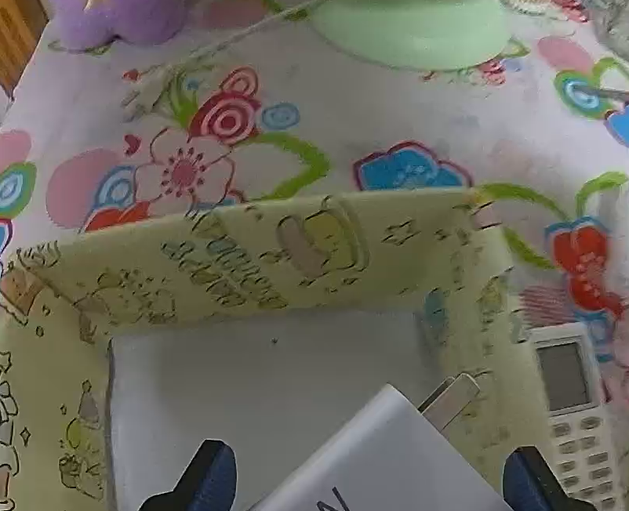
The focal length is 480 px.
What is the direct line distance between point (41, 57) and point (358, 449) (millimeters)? Close to 460 millimeters.
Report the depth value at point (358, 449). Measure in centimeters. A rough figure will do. 10 centimeters or so.
